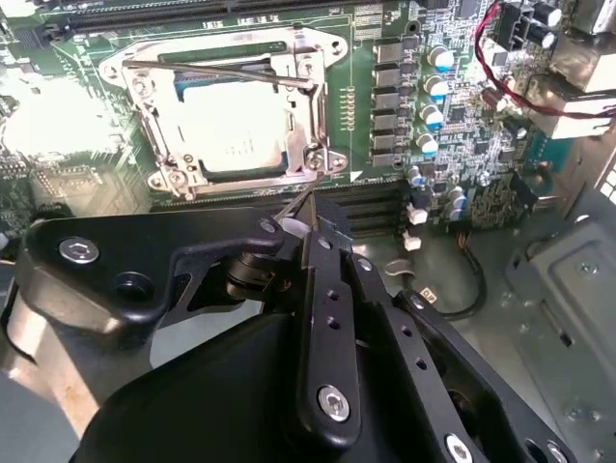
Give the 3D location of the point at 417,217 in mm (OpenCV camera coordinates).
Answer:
(58, -7, 202)

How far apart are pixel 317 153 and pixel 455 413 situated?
0.449ft

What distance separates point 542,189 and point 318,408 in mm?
186

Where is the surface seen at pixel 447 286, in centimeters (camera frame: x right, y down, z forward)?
(7.7, 3.1, 21.1)

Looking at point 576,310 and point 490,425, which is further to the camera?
point 576,310

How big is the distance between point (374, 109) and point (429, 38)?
3.6 centimetres

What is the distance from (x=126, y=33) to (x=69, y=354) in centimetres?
13.2

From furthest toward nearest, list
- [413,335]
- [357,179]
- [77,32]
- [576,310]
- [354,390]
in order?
[357,179], [576,310], [77,32], [413,335], [354,390]

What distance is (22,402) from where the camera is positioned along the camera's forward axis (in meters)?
0.180

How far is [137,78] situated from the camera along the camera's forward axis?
0.155 m

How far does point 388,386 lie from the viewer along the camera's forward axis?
0.260ft

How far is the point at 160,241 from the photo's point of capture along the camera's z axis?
0.082m

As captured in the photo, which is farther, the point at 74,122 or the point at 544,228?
the point at 544,228

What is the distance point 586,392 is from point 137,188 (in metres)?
0.226

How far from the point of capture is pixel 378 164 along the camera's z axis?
0.191 meters

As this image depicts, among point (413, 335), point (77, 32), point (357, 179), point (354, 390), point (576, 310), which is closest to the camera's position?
point (354, 390)

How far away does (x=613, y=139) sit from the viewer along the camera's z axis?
0.532ft

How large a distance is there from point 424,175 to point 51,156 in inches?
7.31

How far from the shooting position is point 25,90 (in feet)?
0.520

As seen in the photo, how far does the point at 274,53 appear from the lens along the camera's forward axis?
0.152 meters

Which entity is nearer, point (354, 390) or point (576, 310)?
point (354, 390)

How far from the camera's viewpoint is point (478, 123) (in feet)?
0.612

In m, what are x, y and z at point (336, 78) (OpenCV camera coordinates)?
(0.012, -0.066, 0.166)
